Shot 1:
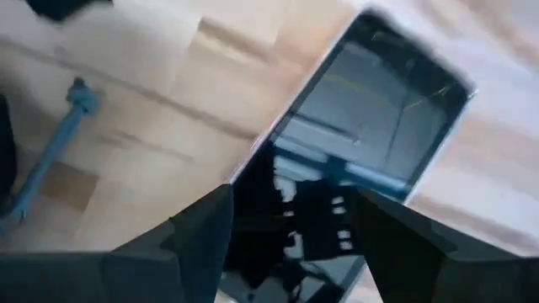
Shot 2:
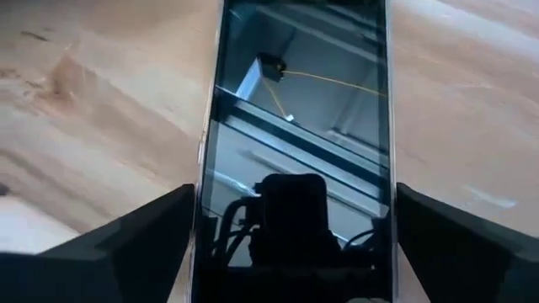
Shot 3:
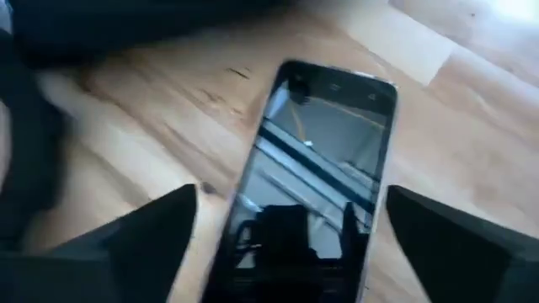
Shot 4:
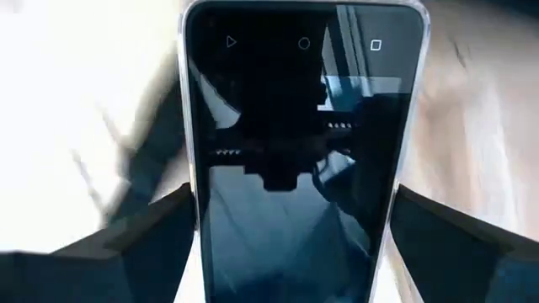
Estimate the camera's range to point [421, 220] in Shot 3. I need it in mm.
86

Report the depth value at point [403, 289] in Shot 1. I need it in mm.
73

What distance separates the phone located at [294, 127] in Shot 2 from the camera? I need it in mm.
121

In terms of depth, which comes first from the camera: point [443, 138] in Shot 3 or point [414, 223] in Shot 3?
point [414, 223] in Shot 3

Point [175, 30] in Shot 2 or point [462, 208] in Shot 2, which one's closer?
point [462, 208] in Shot 2

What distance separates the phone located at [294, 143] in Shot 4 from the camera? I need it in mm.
87

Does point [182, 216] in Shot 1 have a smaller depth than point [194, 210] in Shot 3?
Yes

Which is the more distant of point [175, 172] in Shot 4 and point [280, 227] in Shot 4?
point [175, 172] in Shot 4

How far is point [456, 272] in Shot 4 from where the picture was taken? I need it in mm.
70

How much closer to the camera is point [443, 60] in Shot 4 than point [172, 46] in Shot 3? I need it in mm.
34

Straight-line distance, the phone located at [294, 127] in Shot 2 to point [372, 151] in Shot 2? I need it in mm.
35

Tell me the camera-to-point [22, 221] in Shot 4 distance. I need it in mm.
210

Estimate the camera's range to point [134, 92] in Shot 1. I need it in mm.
132

